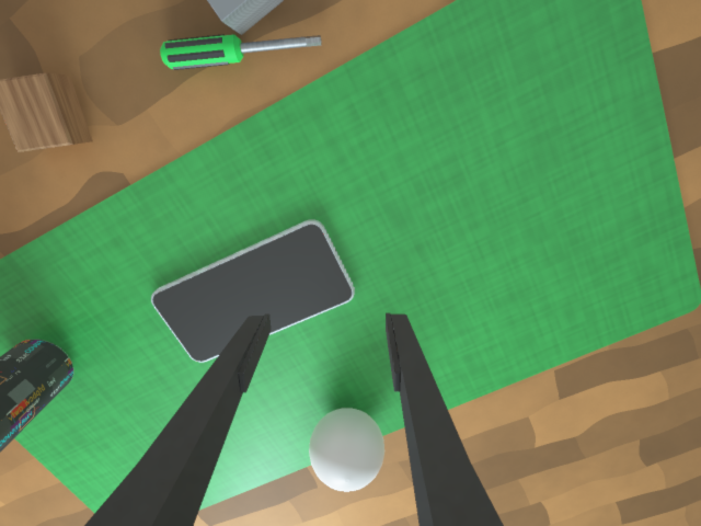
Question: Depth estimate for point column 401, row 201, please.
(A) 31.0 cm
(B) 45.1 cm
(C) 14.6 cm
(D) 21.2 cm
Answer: A

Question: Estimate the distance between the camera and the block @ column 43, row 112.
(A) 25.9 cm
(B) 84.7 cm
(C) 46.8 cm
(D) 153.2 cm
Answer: A

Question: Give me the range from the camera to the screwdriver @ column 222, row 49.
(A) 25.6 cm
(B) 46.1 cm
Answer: A

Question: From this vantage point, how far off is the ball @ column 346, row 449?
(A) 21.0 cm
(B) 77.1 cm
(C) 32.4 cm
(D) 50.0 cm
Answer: C

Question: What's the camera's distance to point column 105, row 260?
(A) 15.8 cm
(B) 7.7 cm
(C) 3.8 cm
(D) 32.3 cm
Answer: D

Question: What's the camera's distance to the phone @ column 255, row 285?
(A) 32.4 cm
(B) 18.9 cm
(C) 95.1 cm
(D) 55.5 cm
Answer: A

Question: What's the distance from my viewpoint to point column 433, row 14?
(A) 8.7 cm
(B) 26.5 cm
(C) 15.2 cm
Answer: B

